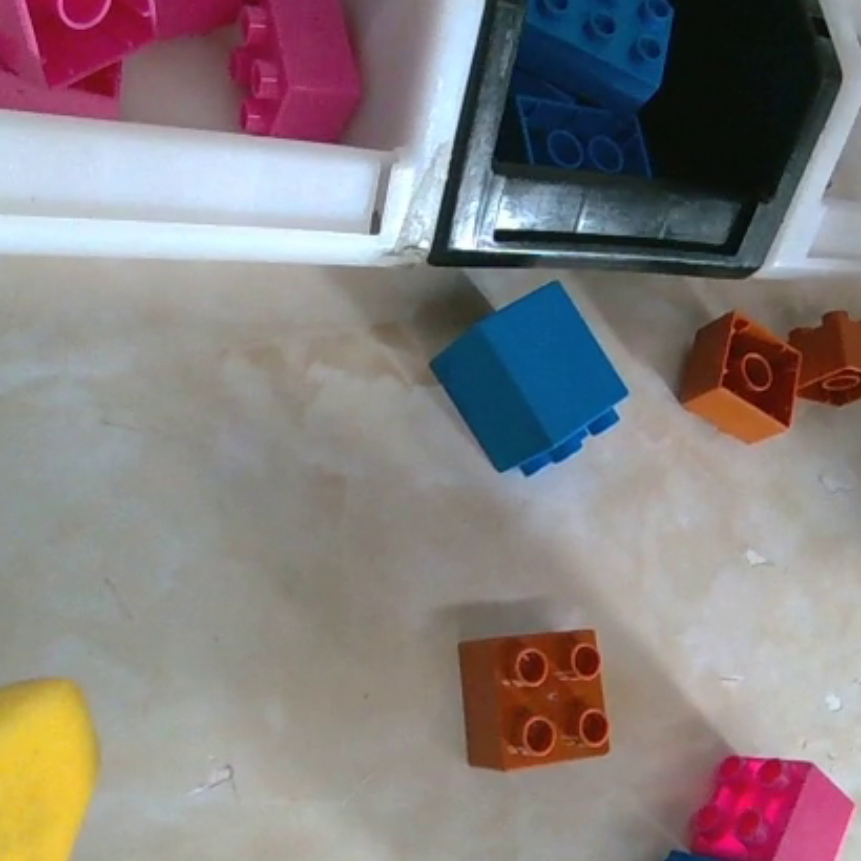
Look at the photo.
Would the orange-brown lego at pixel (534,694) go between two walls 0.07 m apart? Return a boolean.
true

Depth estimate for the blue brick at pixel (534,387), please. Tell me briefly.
Maybe 0.216 m.

